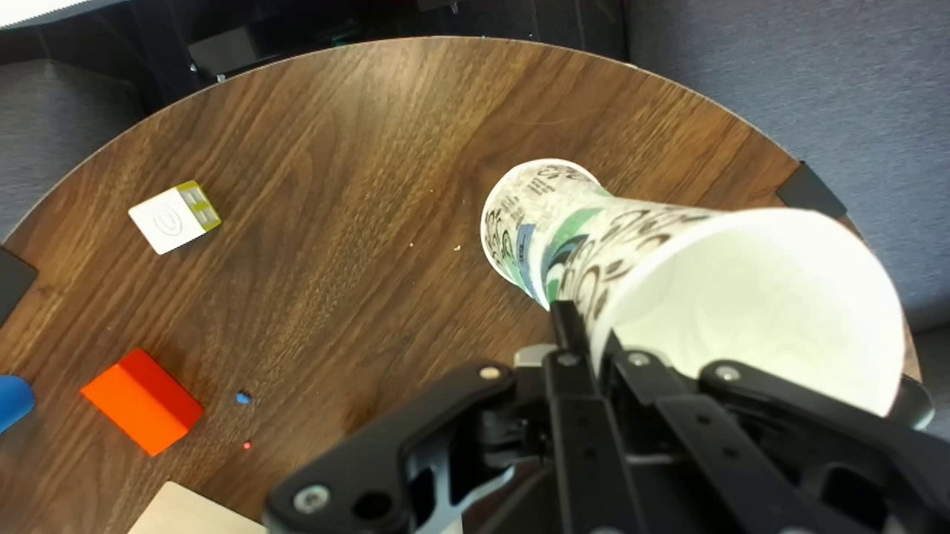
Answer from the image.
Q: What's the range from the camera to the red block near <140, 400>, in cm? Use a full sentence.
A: The estimated depth of the red block near <140, 400> from the camera is 33.1 cm.
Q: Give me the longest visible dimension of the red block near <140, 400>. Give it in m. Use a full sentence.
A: The longest side of the red block near <140, 400> is approximately 0.060 m.
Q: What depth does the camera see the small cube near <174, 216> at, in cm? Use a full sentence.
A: From the lens, the small cube near <174, 216> is about 30.6 cm away.
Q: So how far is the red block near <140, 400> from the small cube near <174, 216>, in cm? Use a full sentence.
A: The vector from the red block near <140, 400> to the small cube near <174, 216> has a length of 11.8 cm.
